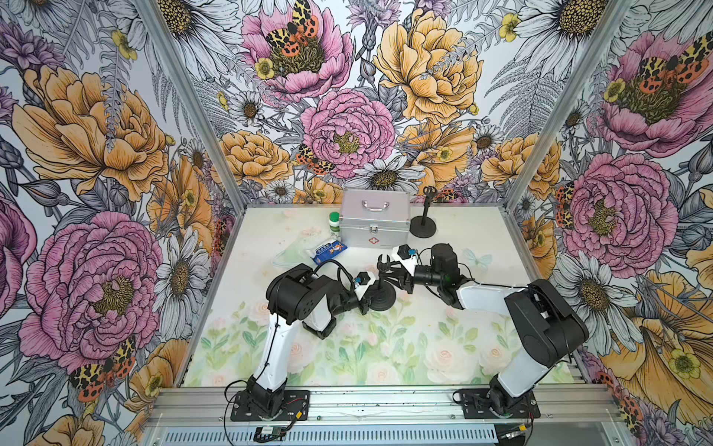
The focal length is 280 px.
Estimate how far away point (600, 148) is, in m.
0.80
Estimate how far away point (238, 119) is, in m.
0.97
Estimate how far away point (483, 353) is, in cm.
84.4
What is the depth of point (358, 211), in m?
1.01
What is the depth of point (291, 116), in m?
0.96
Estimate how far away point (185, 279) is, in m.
0.89
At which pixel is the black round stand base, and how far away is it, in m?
(416, 226), 1.157 m
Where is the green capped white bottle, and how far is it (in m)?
(333, 220), 1.056 m
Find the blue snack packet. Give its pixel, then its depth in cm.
(326, 253), 105.1 cm
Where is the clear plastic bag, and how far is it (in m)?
(299, 253), 1.076 m
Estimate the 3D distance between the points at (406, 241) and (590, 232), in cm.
56.7
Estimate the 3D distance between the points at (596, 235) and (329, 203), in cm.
96.4
